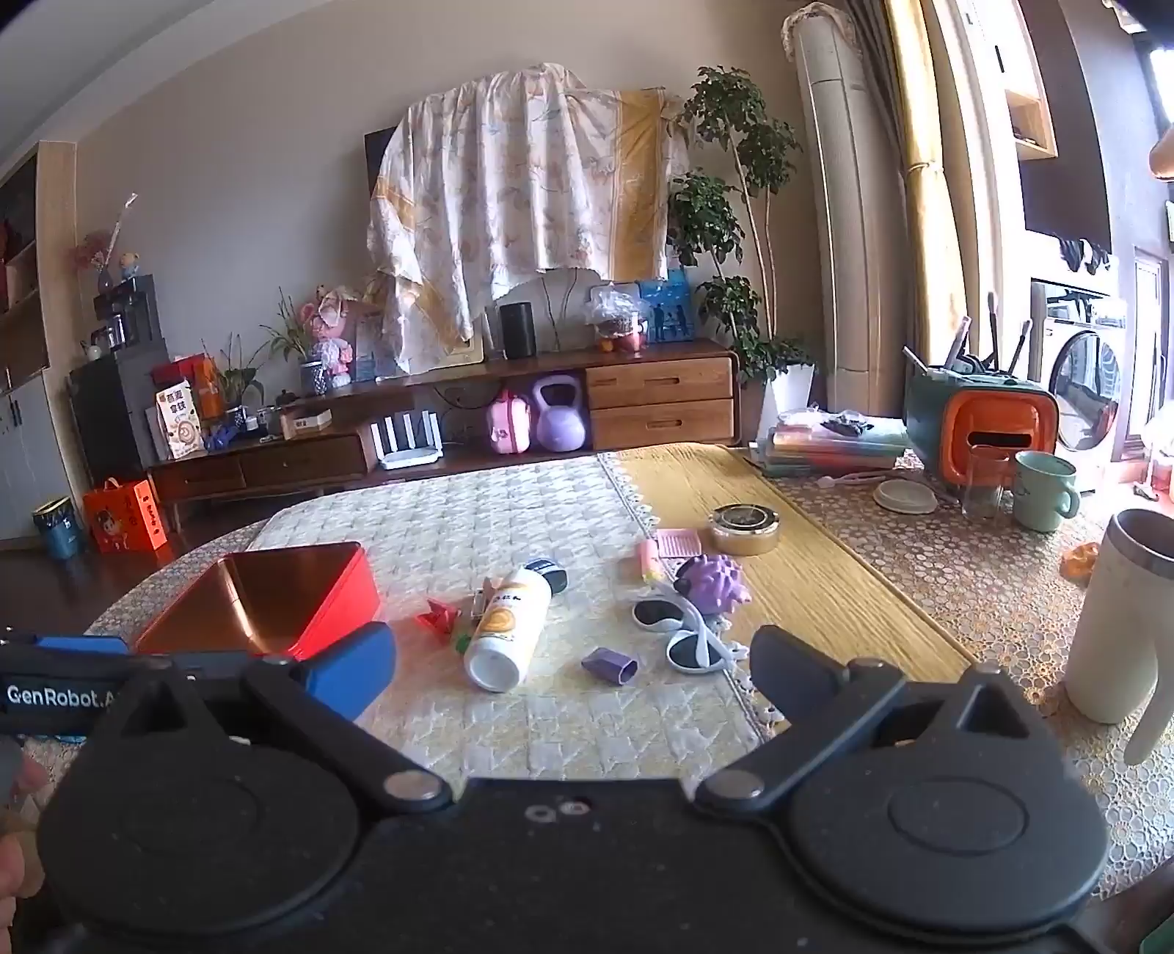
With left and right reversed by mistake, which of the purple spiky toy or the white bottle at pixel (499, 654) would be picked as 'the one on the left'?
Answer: The purple spiky toy.
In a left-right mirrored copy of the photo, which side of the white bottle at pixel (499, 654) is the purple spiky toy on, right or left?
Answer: Left.
